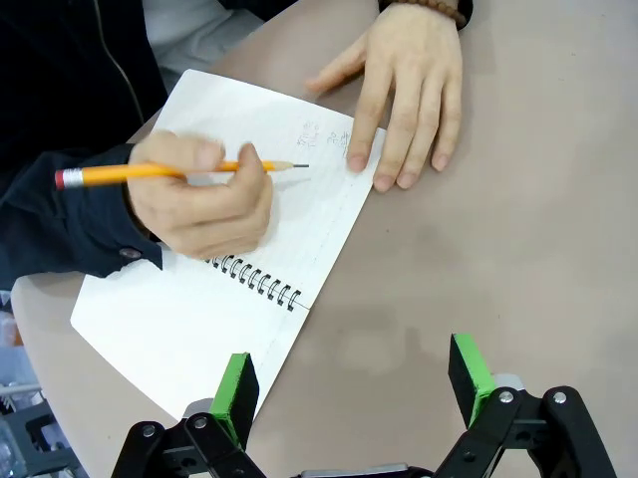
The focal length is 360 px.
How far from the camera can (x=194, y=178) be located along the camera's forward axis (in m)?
0.280

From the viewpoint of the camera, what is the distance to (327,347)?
0.245 metres

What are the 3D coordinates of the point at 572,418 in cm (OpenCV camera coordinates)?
(7.1, 4.9, 7.5)

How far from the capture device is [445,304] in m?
0.232

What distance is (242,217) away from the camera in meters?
0.218

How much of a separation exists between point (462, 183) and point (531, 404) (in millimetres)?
180

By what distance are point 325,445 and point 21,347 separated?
2045 mm

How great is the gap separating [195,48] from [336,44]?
225 mm

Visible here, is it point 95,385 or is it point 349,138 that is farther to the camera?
point 95,385

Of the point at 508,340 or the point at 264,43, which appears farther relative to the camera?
the point at 264,43

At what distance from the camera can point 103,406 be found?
280 millimetres

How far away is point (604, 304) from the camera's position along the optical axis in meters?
0.205

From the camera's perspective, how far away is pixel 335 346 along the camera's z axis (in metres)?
0.244

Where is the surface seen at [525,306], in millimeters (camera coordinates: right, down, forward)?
(144, 44, 219)

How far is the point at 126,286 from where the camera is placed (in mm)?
286

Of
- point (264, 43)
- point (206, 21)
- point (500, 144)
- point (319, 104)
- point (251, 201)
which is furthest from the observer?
point (206, 21)

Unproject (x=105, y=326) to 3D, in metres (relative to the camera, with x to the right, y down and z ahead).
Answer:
(-0.197, 0.076, 0.288)

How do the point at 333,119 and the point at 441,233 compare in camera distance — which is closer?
the point at 441,233

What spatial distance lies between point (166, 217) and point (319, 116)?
0.458 ft

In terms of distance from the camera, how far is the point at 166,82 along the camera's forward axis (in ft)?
1.319

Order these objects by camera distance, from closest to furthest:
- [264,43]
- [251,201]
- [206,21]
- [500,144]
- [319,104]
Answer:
[251,201] → [500,144] → [319,104] → [264,43] → [206,21]

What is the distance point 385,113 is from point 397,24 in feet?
0.227

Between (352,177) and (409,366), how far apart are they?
0.456 ft
